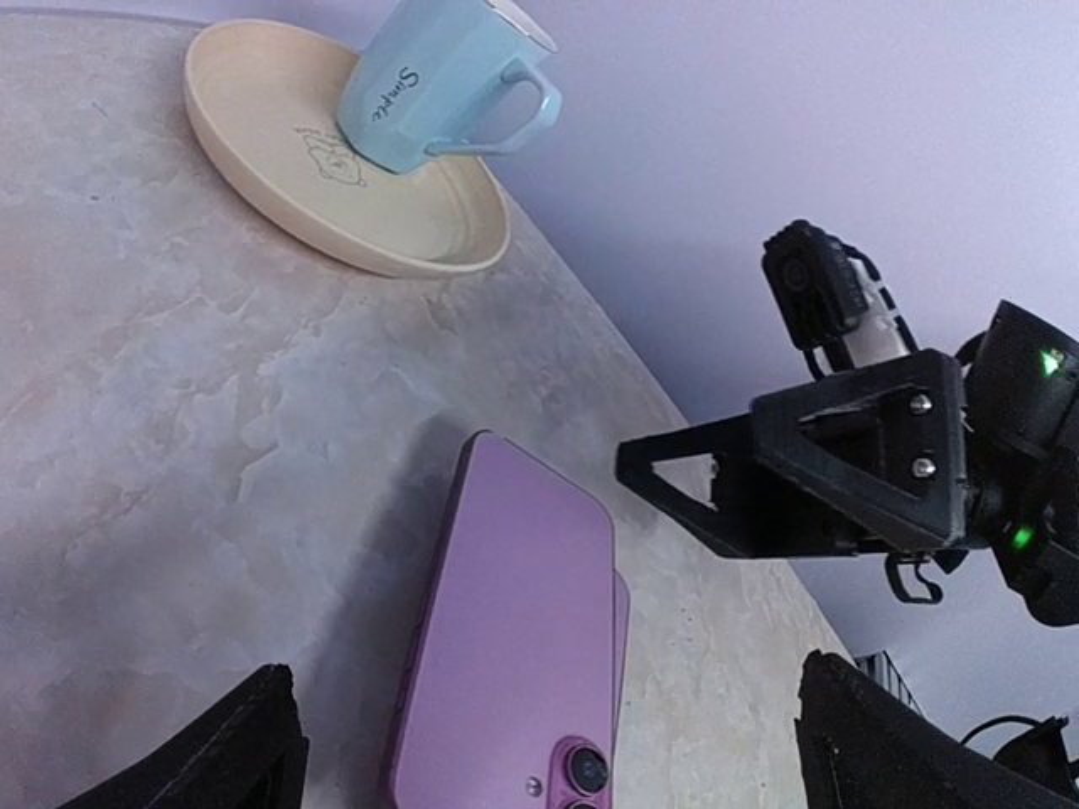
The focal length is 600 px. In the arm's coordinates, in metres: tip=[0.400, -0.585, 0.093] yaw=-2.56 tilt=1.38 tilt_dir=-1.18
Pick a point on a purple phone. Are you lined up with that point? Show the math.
Purple phone: at (511, 690)
Going straight down, the gripper lands at: (389, 752)
Error right in the picture: about 0.032 m
Error up in the picture: about 0.025 m
Picture right, in the arm's axes = (cos(yaw), sin(yaw)) = (cos(-2.56), sin(-2.56)) = (-0.836, -0.549)
Picture up, in the arm's axes = (-sin(yaw), cos(yaw)) = (0.549, -0.836)
Move = error right * picture right + error up * picture up = 0.032 * (-0.836, -0.549) + 0.025 * (0.549, -0.836) = (-0.013, -0.038) m
New position = tip + move = (0.400, -0.585) + (-0.013, -0.038) = (0.387, -0.623) m
Length of the move = sqrt((-0.013)^2 + (-0.038)^2) = 0.040 m
Lined up (within 0.02 m)? 0.040 >= 0.02, so no
